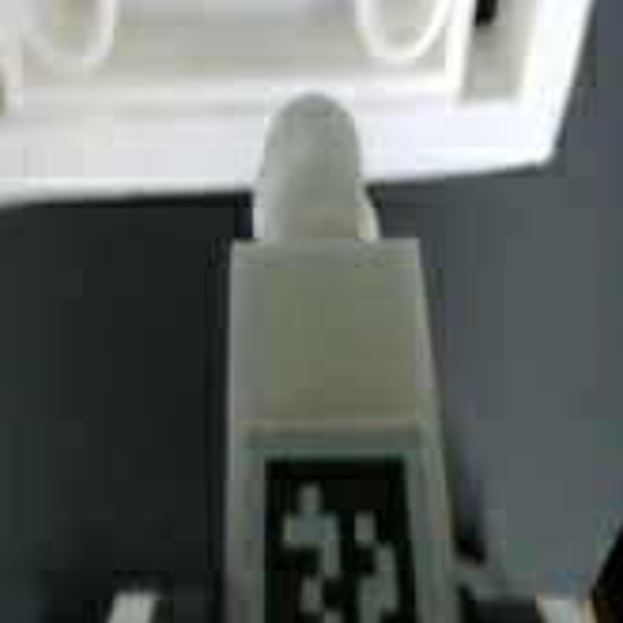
Tell me the distance between the camera and the point at (428, 266). [centimetres] Format: JSON

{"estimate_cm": 30.4}

The point at (175, 28) — depth? [centimetres] Format: JSON

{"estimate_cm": 22.7}

Taking depth into account, what's the distance between the point at (1, 553) and the point at (239, 9)? [centimetres] Format: JSON

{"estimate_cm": 26.1}

What's the distance from my viewpoint to the point at (239, 9)? [centimetres] Format: JSON

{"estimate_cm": 23.1}

How do the point at (579, 126) and the point at (609, 315) compare, which is closer to the camera? Format: JSON

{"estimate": "point at (579, 126)"}

Find out if the point at (568, 217) is farther than 40 centimetres from the camera
Format: JSON

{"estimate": false}

